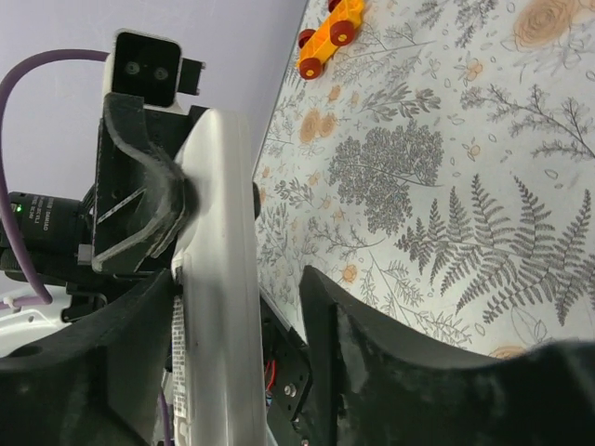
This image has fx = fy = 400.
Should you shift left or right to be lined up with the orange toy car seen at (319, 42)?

right

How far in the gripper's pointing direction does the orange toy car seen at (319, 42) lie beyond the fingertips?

402 millimetres

